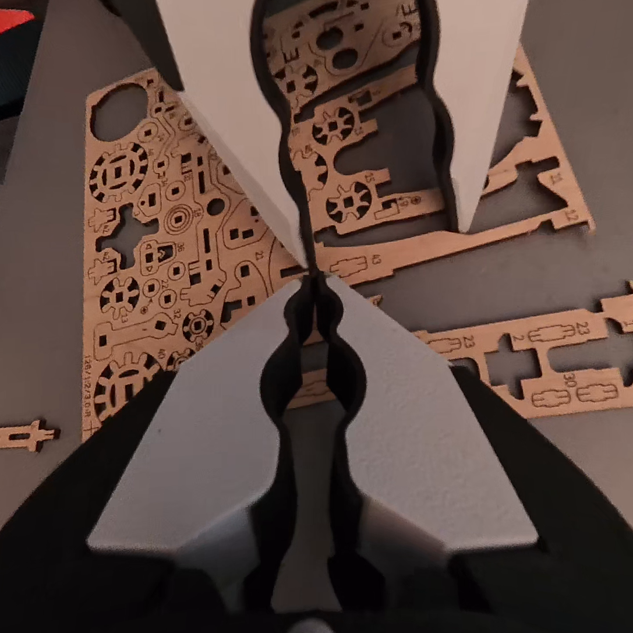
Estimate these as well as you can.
- How far off is the surface at (382, 45) from whoever took this picture? (Unit: centimetres) Number only.
= 18.0
- Roughly how much farther back than the surface at (159, 446) is the surface at (597, 168)? (Unit: centimetres) Number only.
= 6.6
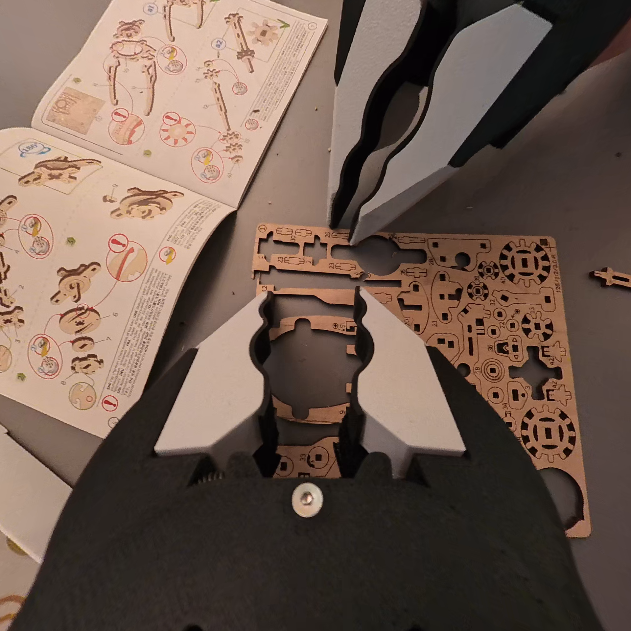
- How far off is the surface at (248, 262) from whoever took this picture? (Unit: centimetres) Number only.
= 16.0
